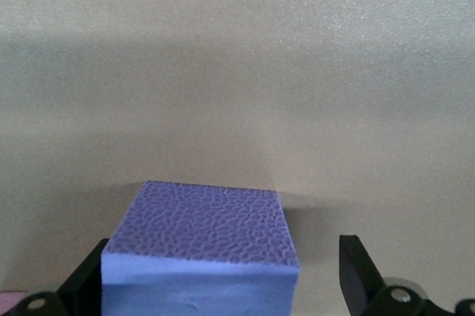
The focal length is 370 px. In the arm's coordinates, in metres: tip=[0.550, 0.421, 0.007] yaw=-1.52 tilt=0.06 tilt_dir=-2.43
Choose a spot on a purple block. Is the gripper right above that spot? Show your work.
Purple block: pixel (202, 260)
Spot straight below the gripper: (231, 243)
Gap right in the image ≈ -0.008 m
Gap up in the image ≈ 0.021 m, ignoring height (the point only appears below the landing spot because of the viewpoint)
Image right, in the arm's axes = (cos(yaw), sin(yaw)) = (cos(-1.52), sin(-1.52)) = (0.051, -0.999)
Image up, in the arm's axes = (-sin(yaw), cos(yaw)) = (0.999, 0.051)
Move = gap right * image right + gap up * image up = -0.008 * (0.051, -0.999) + 0.021 * (0.999, 0.051) = (0.021, 0.009) m
Goal = tip + move = (0.550, 0.421) + (0.021, 0.009) = (0.571, 0.430) m
Distance to move = sqrt(0.021^2 + 0.009^2) = 0.023 m
Lined up (within 0.02 m)? 0.023 >= 0.02, so no
